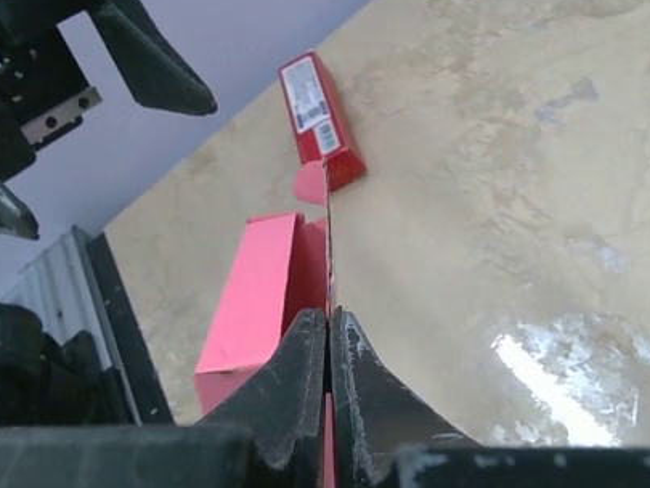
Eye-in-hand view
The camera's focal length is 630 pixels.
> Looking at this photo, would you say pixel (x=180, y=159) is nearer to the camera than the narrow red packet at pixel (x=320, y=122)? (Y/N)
N
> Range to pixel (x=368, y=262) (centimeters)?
Roughly 55 cm
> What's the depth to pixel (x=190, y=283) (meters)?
Roughly 0.65 m
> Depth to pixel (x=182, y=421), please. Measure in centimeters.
Roughly 55 cm
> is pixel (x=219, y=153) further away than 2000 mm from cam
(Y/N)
N
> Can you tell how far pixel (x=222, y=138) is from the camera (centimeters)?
Roughly 78 cm
